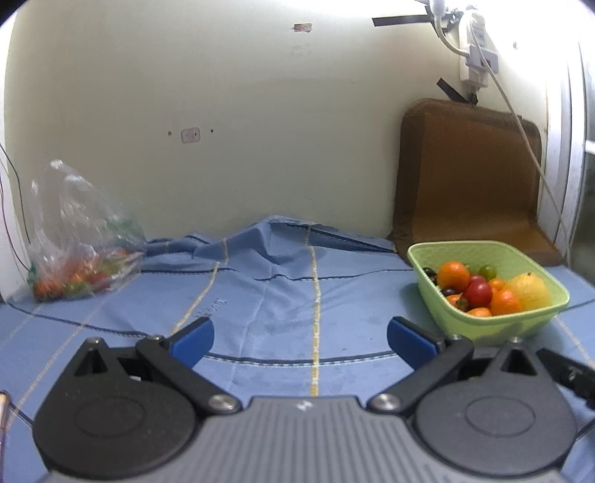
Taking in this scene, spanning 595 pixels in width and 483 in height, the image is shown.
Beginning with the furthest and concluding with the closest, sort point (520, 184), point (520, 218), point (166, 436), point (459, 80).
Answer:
1. point (520, 218)
2. point (520, 184)
3. point (459, 80)
4. point (166, 436)

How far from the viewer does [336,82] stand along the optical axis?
0.380m

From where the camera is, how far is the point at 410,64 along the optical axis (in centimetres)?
36.3

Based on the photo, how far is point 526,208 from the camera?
464 mm

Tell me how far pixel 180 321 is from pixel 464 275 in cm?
33.3

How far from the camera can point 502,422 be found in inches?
1.64

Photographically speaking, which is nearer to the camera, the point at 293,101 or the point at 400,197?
the point at 293,101

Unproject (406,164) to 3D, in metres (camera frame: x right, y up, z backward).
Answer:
(0.171, 0.152, -0.425)

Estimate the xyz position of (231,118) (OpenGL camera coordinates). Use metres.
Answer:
(-0.117, 0.221, -0.399)

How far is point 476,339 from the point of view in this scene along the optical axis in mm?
212

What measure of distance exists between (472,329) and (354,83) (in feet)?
1.283

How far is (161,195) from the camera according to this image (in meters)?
0.446

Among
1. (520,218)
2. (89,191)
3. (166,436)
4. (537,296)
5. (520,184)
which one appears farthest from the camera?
(520,218)

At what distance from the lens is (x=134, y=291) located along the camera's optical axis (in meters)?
0.357

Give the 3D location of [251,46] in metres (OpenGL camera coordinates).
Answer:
(-0.084, 0.335, -0.346)

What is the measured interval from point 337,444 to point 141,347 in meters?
0.072

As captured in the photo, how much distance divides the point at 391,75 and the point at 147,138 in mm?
432

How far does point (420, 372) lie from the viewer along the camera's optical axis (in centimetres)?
7.0

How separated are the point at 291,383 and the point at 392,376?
0.088 metres

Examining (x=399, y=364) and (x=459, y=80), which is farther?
(x=459, y=80)

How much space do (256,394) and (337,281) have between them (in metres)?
0.198

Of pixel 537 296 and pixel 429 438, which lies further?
pixel 537 296

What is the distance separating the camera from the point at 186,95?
374mm
